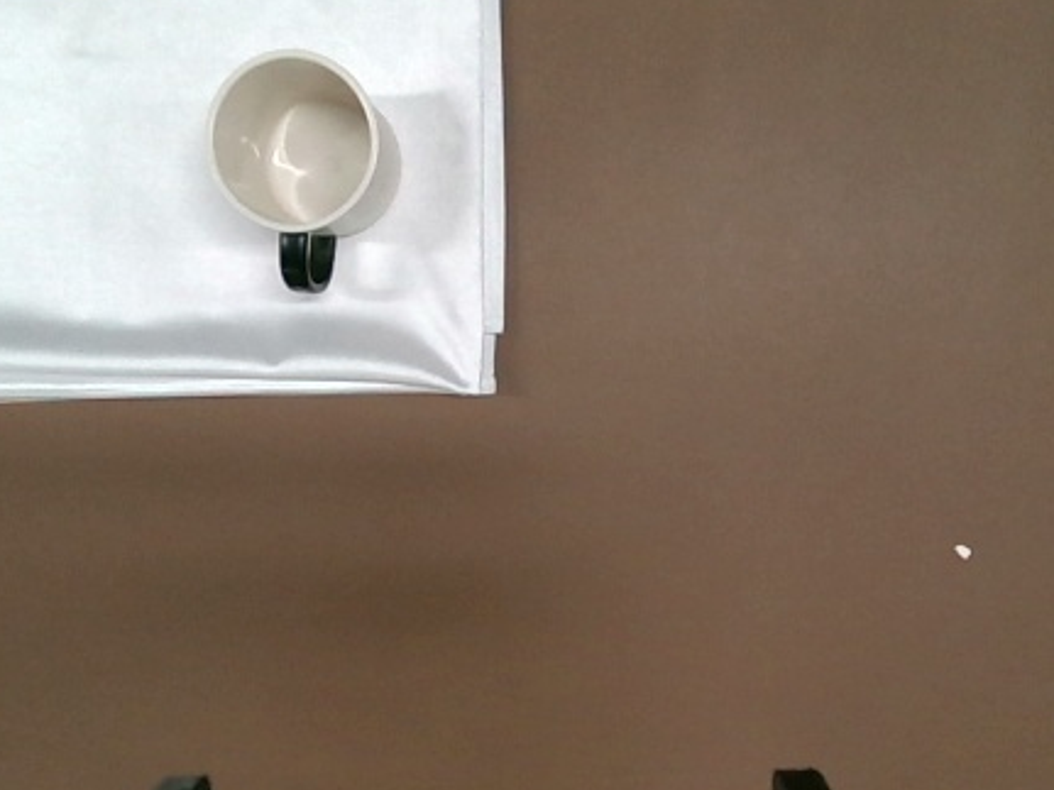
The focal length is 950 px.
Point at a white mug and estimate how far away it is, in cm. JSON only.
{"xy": [304, 155], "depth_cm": 58.8}
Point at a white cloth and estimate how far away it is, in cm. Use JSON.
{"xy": [11, 28], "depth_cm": 58.5}
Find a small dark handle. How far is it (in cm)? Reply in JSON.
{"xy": [304, 253], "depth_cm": 55.0}
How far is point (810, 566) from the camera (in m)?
0.61
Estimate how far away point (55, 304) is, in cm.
60.0
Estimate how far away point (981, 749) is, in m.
0.62
